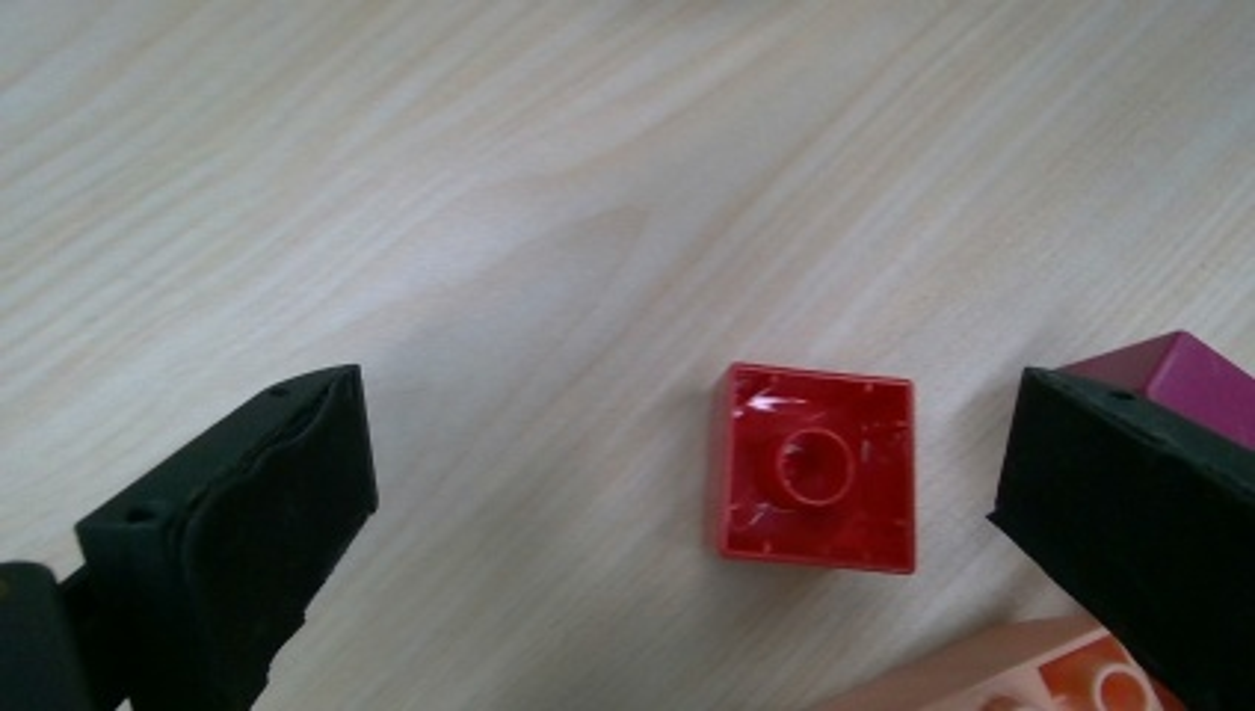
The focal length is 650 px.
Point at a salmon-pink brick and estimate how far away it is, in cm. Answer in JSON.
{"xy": [1061, 673], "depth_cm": 10.2}
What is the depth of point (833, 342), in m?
0.134
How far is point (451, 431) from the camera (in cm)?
12.8
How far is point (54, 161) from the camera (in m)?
0.139
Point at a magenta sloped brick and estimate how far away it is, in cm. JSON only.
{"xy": [1194, 380], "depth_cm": 10.0}
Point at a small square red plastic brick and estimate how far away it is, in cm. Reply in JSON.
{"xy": [818, 469], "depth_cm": 11.1}
